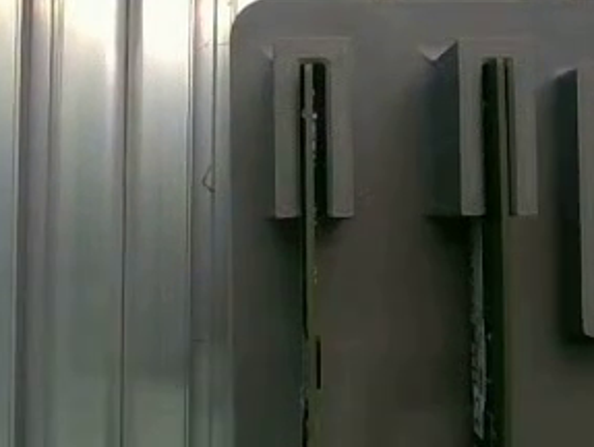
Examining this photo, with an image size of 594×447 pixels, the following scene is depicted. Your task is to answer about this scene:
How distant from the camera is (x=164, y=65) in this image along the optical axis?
187 millimetres

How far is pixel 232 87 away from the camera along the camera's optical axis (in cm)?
18.1

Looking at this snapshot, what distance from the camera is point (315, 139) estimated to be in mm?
160

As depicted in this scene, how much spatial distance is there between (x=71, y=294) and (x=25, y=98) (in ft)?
0.153

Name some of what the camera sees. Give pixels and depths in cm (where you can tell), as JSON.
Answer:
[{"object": "ram", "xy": [313, 290]}, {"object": "grey holder", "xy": [400, 226], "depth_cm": 18.2}]

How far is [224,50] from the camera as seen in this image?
189 mm

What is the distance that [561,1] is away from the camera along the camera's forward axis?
7.28 inches

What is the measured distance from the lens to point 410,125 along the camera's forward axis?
0.182 metres

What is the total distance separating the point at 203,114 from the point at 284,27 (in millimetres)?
27

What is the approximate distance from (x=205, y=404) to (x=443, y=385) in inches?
2.12

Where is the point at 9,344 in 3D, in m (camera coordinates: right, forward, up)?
(-0.066, 0.185, -0.028)

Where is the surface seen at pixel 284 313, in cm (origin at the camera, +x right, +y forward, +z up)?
(-0.3, 18.1, -2.0)

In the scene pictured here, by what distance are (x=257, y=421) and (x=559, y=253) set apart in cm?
7.6

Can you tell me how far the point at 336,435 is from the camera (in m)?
0.181

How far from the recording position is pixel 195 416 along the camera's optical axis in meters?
0.188
